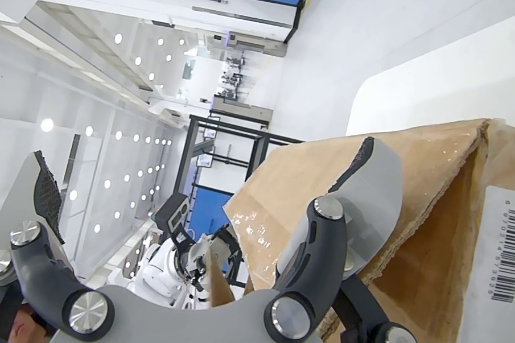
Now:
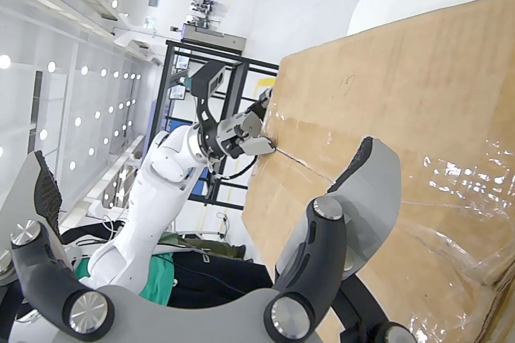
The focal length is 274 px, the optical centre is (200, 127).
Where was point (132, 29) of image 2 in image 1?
[165, 99]
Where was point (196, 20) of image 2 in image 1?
[226, 91]
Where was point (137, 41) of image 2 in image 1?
[170, 109]
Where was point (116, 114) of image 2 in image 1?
[145, 178]
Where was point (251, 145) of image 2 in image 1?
moved
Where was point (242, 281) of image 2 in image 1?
out of view
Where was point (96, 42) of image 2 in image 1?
[132, 110]
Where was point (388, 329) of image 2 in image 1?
on the gripper
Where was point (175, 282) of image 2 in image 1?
out of view
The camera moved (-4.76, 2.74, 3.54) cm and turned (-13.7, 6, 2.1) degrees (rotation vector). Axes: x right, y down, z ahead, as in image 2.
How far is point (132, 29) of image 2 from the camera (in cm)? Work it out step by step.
In image 1: (165, 99)
Lens distortion: small
Without the rotation = (165, 99) rotated by (13.7, -6, -2.1) degrees = (130, 30)
Parallax in x = 130 - 132 = -2 px, too small to triangulate
Depth by eye ≈ 552.9 cm
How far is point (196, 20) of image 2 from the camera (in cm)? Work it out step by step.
In image 1: (226, 91)
Lens distortion: small
Without the rotation = (226, 91) rotated by (13.7, -6, -2.1) degrees = (195, 21)
Parallax in x = 195 - 196 = -1 px, too small to triangulate
Depth by eye ≈ 509.9 cm
